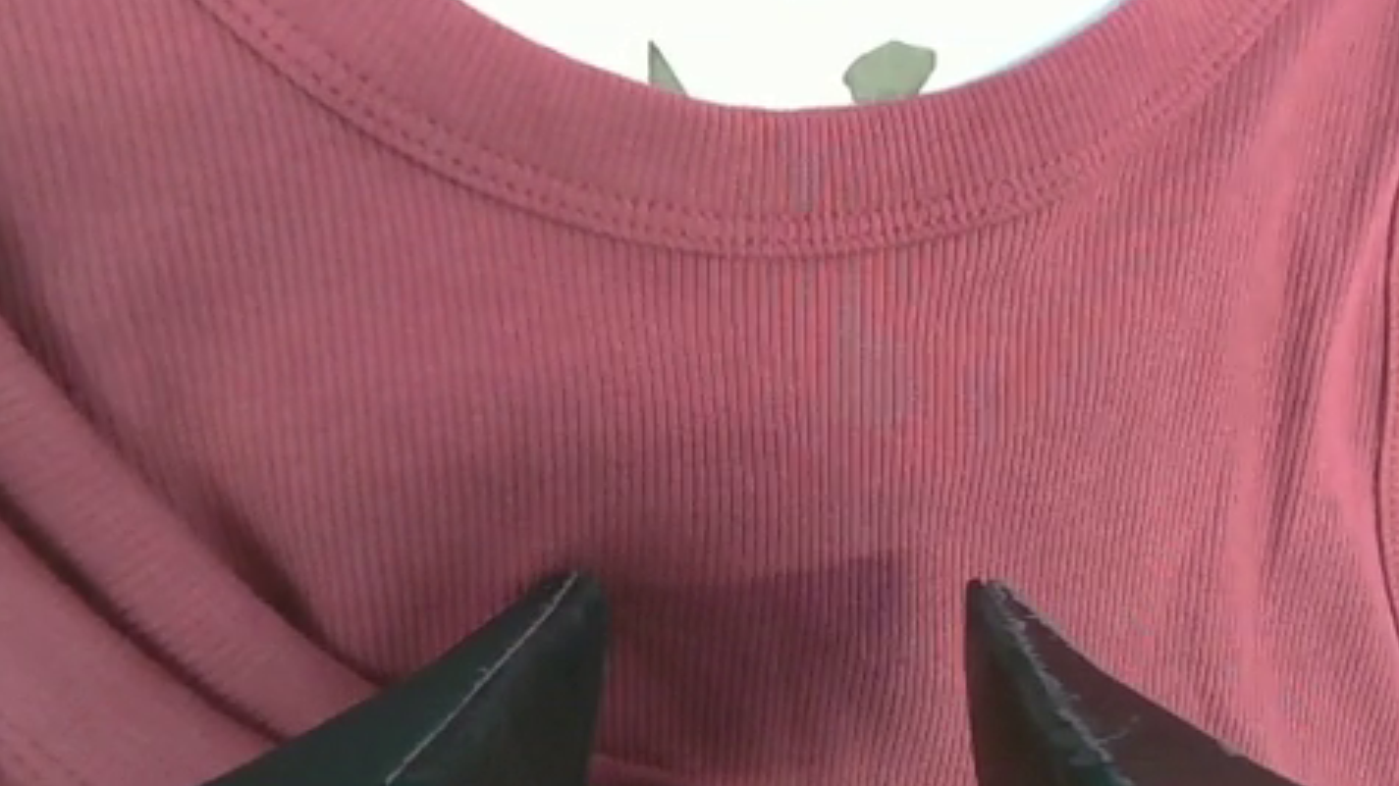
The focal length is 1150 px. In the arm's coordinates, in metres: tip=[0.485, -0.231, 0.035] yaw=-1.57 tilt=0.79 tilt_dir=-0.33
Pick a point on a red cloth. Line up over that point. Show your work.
Red cloth: at (325, 313)
Going straight down, the gripper lands at: (752, 574)
Gap right in the image ~ -0.054 m
Gap up in the image ~ 0.037 m
Image right, in the arm's axes = (cos(yaw), sin(yaw)) = (cos(-1.57), sin(-1.57)) = (0.001, -1.000)
Image up, in the arm's axes = (-sin(yaw), cos(yaw)) = (1.000, 0.001)
Move = gap right * image right + gap up * image up = -0.054 * (0.001, -1.000) + 0.037 * (1.000, 0.001) = (0.037, 0.054) m
Target = tip + move = (0.485, -0.231) + (0.037, 0.054) = (0.522, -0.177) m
Distance to move = sqrt(0.037**2 + 0.054**2) = 0.065 m
Lined up before the move (within 0.02 m)? 0.065 >= 0.02, so no
